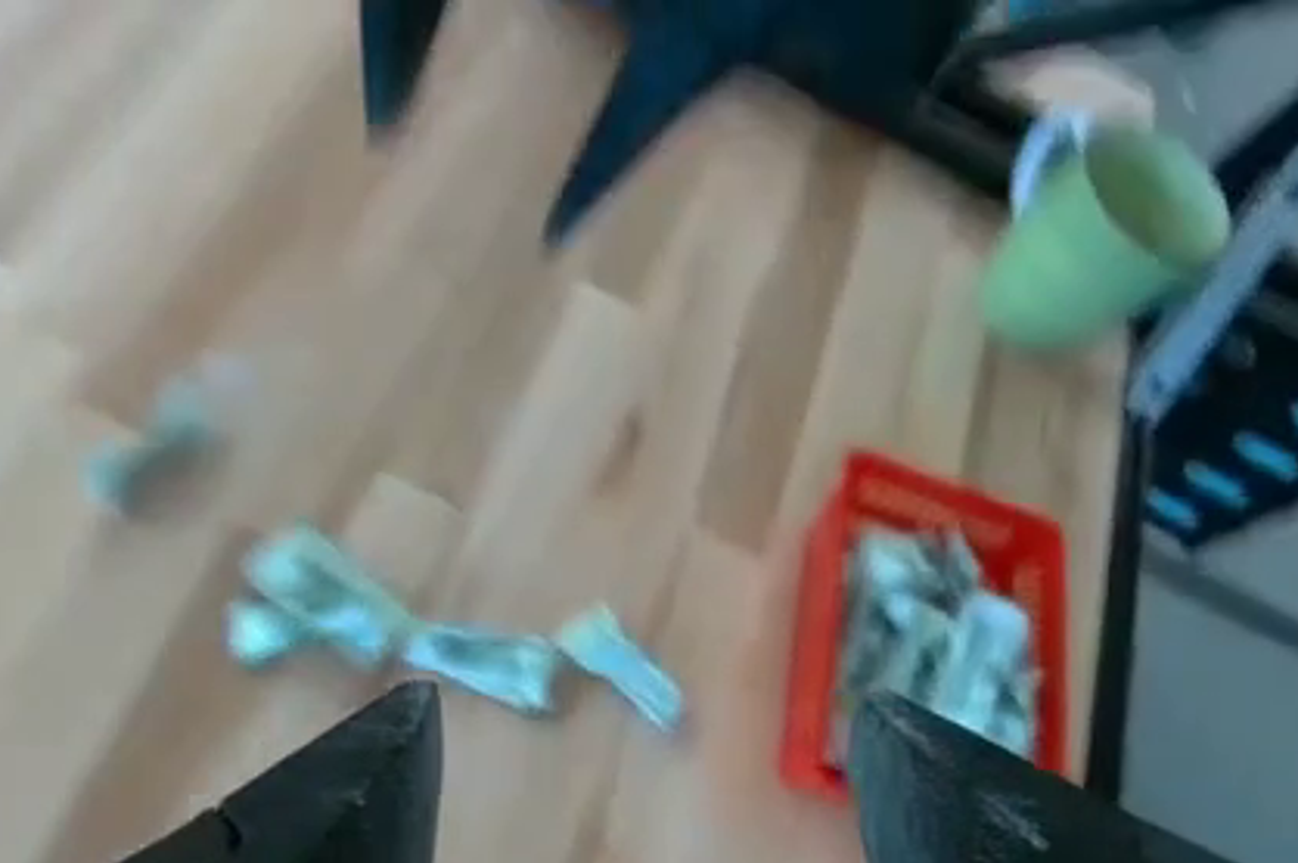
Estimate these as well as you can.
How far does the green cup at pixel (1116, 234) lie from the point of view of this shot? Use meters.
0.478

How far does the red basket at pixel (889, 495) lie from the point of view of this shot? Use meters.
0.448

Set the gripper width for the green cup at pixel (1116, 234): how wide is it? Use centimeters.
9.8

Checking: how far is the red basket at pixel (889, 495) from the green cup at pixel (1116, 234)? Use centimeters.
17.7

